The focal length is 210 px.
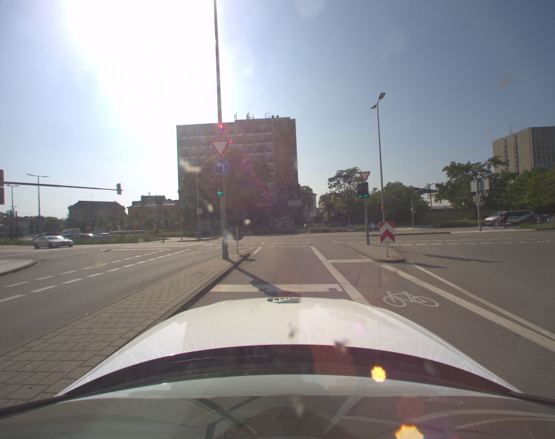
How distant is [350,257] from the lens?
829 cm

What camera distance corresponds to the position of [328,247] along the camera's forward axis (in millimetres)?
10986

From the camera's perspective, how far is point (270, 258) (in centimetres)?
847

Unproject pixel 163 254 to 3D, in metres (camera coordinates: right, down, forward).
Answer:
(-6.68, 2.01, 11.81)

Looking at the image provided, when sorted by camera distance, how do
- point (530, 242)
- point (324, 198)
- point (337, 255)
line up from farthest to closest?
point (324, 198), point (530, 242), point (337, 255)

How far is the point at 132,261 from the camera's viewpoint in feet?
31.4

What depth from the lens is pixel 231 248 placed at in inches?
503

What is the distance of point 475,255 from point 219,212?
4384 centimetres

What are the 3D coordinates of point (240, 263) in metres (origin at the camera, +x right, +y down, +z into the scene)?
(-1.43, 1.60, 7.37)

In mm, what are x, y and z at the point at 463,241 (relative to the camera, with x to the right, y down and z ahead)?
(9745, 1225, 11133)

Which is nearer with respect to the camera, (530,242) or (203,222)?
(530,242)

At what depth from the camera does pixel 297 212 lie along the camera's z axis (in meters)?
60.5

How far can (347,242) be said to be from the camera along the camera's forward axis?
12.9 meters

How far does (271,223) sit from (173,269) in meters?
38.4

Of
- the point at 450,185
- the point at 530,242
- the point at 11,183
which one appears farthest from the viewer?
the point at 450,185

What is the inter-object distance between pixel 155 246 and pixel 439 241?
2048 cm

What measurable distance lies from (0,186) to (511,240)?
31.0 metres

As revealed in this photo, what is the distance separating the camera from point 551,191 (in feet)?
130

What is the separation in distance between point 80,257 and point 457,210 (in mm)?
56290

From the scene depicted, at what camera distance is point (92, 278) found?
21.3 feet

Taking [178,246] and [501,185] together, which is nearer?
[178,246]

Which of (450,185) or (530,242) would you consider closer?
(530,242)

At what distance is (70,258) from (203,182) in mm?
33880
